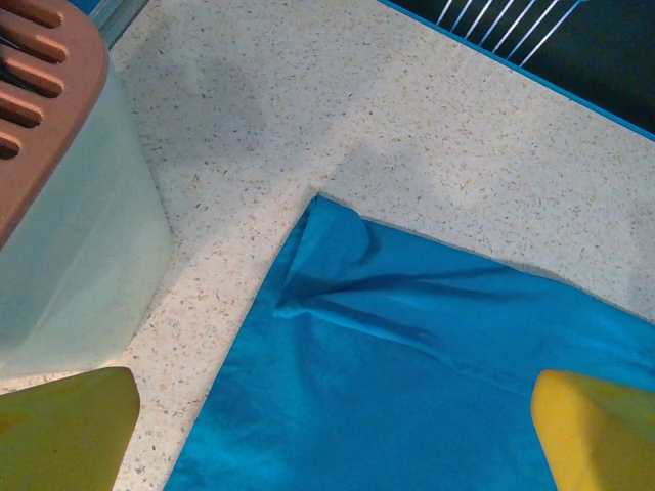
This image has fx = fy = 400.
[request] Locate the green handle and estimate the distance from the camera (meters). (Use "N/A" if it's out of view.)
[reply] N/A
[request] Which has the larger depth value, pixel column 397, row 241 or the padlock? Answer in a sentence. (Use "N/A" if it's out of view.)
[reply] N/A
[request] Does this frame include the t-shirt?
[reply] Yes
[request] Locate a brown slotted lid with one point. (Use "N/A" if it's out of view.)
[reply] column 63, row 115
